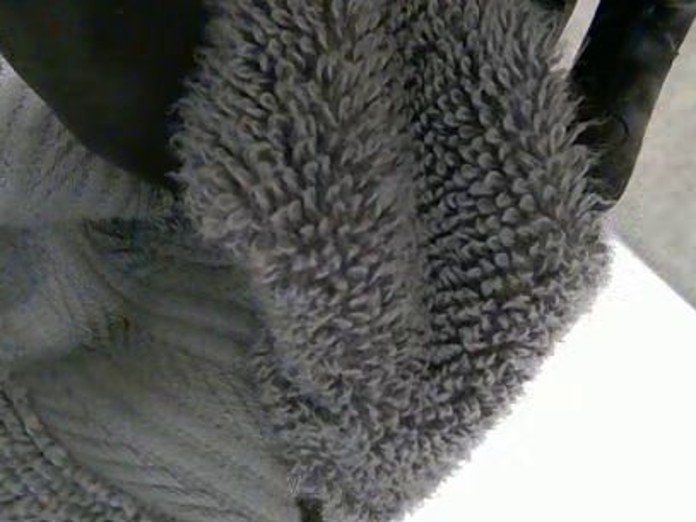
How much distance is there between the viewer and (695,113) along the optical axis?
1.943 feet

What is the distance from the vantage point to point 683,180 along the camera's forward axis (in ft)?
1.989

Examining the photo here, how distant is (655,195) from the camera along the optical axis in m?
0.622

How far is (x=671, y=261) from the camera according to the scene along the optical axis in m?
0.622

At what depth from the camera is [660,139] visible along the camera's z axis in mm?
613

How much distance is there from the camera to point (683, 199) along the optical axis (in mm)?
609
